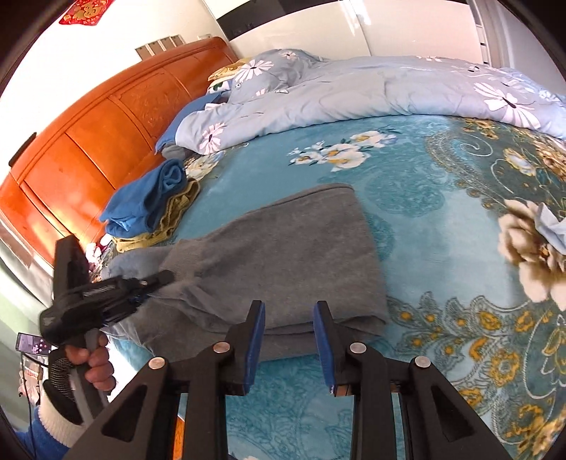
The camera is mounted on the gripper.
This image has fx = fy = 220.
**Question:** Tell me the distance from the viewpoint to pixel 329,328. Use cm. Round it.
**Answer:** 9cm.

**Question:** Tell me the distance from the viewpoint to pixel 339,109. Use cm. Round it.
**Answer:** 46cm.

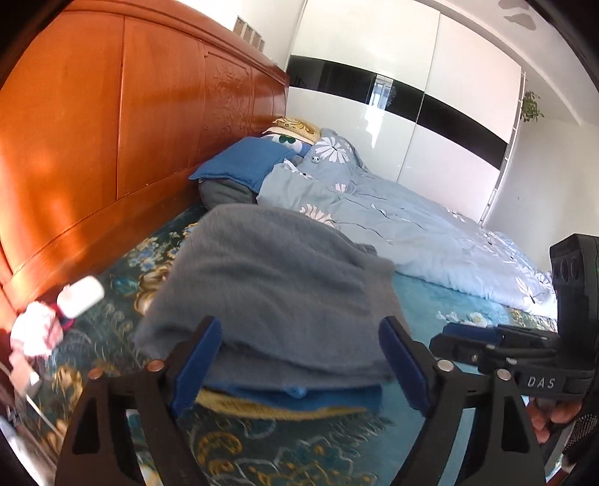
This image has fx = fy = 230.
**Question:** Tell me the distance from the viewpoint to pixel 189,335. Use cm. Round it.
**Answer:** 15cm.

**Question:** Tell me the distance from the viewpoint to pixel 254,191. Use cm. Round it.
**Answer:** 55cm.

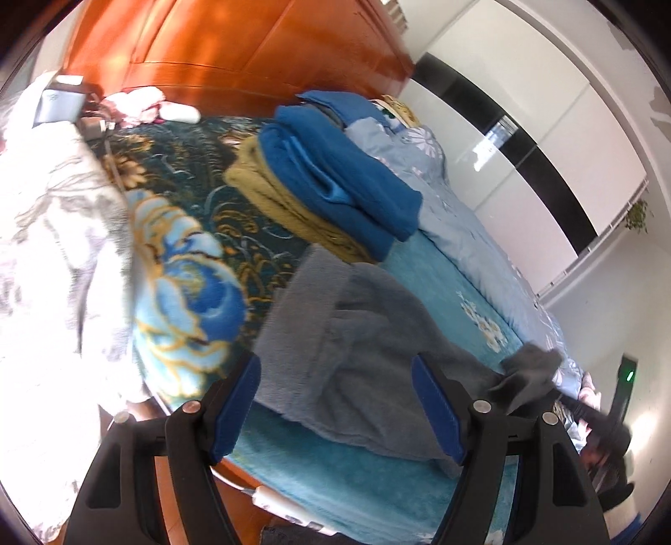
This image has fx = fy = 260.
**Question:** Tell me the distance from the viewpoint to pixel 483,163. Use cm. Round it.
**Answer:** 153cm.

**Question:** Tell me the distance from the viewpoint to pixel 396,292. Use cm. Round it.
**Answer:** 25cm.

